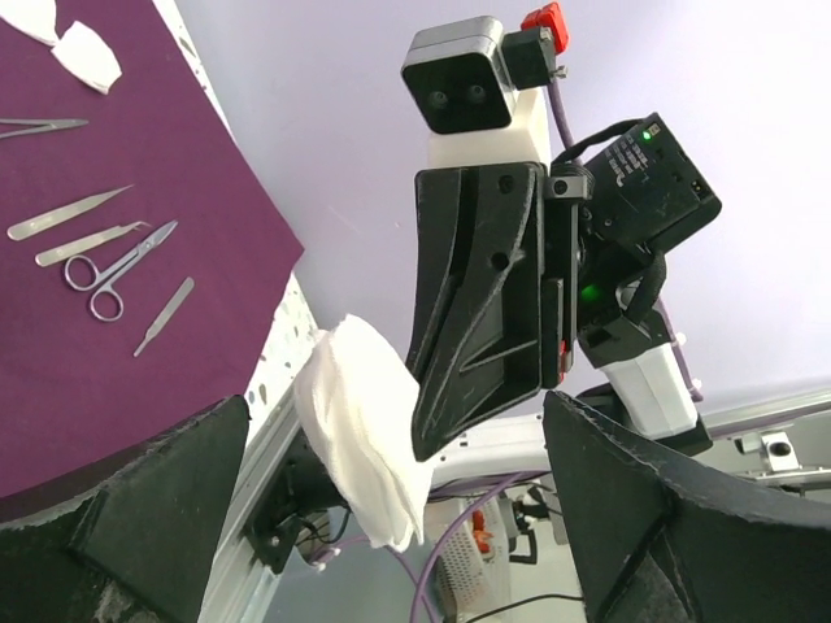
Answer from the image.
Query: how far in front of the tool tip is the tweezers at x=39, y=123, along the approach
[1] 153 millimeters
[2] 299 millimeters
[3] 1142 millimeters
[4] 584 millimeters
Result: [2]
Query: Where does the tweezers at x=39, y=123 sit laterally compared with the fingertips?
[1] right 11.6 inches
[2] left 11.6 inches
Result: [2]
